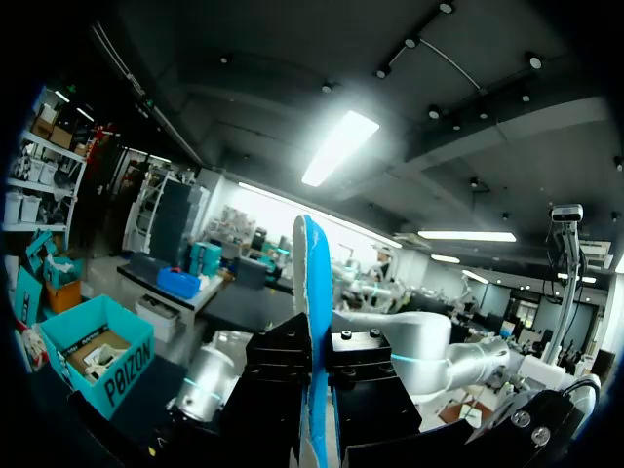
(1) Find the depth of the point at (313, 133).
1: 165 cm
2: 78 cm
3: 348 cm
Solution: 3
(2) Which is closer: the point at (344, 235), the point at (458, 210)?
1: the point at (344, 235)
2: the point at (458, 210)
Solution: 2
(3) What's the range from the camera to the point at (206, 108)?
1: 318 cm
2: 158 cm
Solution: 1
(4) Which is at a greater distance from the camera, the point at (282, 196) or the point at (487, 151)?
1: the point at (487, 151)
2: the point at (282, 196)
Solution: 2
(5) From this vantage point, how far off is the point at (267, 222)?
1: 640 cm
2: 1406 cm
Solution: 1
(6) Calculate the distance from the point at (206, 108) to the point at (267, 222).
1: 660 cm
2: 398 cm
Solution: 2
